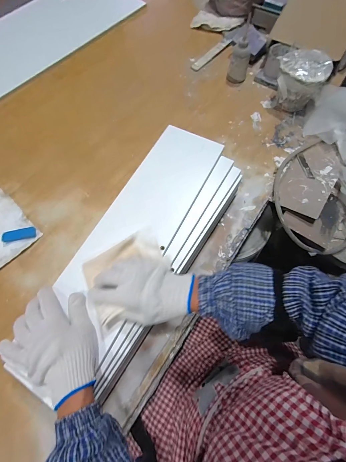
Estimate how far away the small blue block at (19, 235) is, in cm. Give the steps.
Endpoints: (1, 238), (36, 231)
True size ≈ 8.5 cm
Size in pixels = √((36 − 1)² + (238 − 231)²) = 36 px
Focal length ≈ 230 px
Depth = focal length × true size / size in pixels = 230 × 8.5 / 36 = 54.3 cm
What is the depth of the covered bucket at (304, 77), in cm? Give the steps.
Endpoints: (298, 48), (298, 111)
True size ≈ 18.3 cm
Size in pixels = 111 − 48 = 63 px
Depth = focal length × true size / size in pixels = 230 × 18.3 / 63 = 66.8 cm
